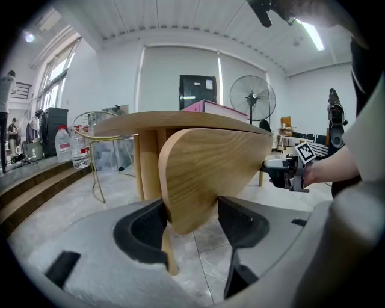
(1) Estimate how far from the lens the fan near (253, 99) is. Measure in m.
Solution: 1.180 metres
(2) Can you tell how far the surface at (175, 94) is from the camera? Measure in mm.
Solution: 1587 millimetres
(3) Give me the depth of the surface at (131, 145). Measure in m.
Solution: 1.282 metres
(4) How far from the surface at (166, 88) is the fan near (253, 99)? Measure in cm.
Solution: 159.6 centimetres
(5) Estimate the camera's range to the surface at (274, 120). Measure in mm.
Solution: 2030 millimetres
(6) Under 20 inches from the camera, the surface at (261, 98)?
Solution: no
